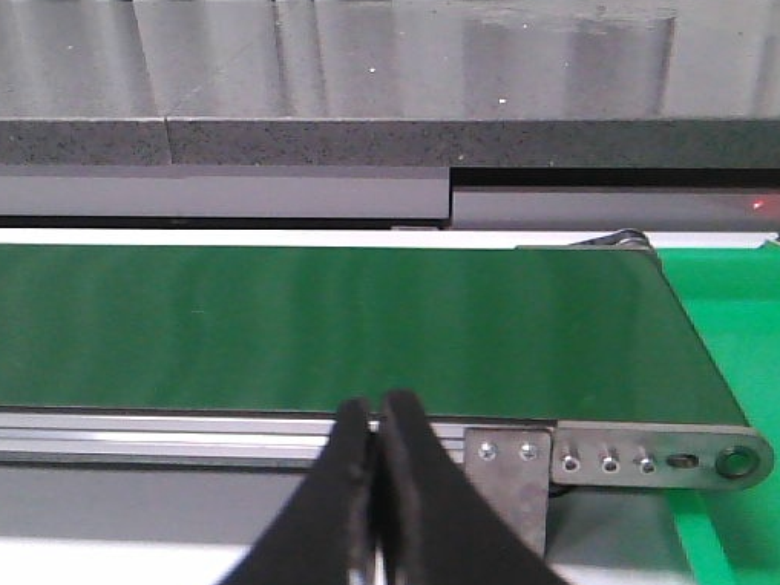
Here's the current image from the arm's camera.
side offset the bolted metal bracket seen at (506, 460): Right 4.9cm.
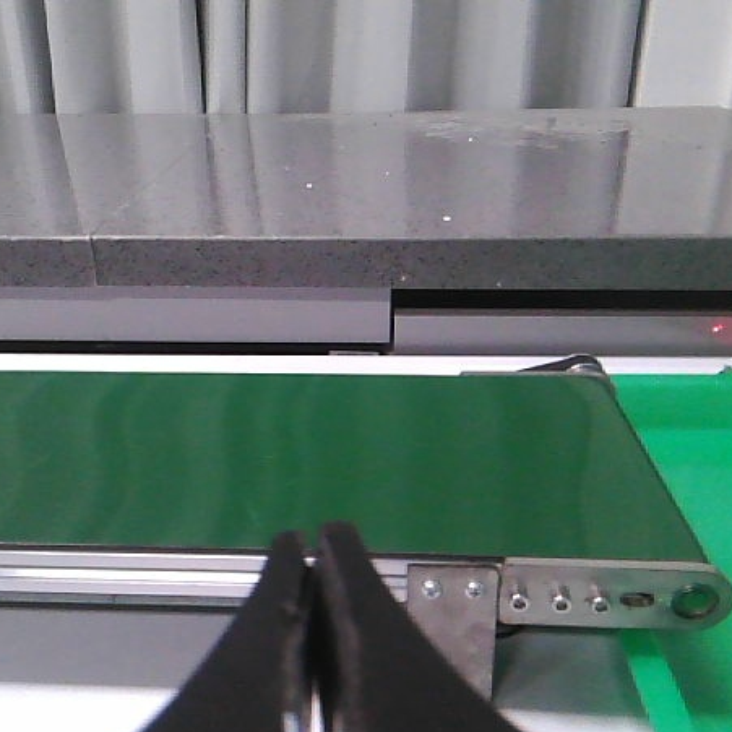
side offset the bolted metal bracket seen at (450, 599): Right 4.9cm.
